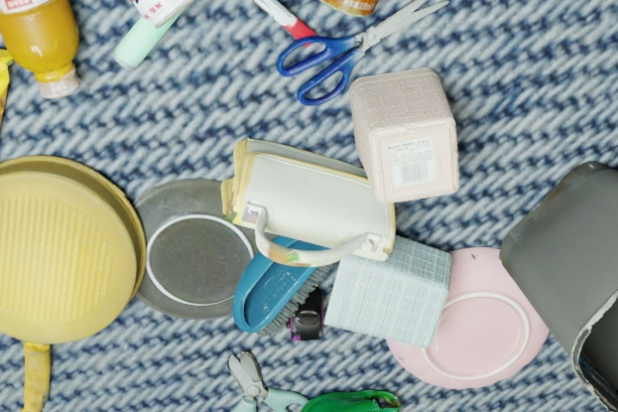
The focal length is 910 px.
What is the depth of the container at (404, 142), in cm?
85.4
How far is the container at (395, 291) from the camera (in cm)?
93.4
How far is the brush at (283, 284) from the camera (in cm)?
93.5
